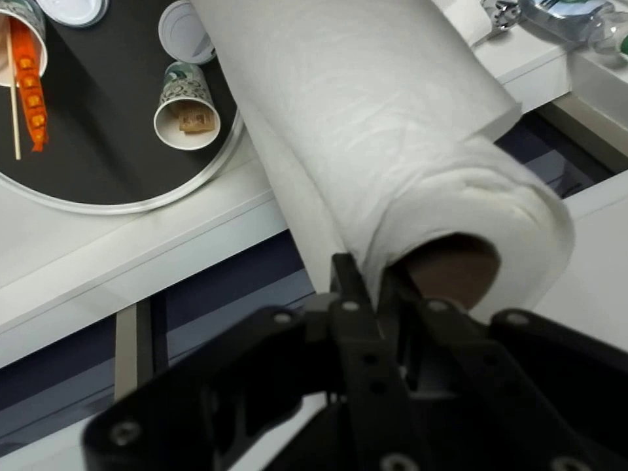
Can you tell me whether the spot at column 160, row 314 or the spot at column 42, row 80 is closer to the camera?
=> The spot at column 42, row 80.
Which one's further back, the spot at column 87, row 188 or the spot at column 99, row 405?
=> The spot at column 99, row 405.
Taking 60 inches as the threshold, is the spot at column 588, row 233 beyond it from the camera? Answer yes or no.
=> No.
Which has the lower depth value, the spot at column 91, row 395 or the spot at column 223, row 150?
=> The spot at column 223, row 150.
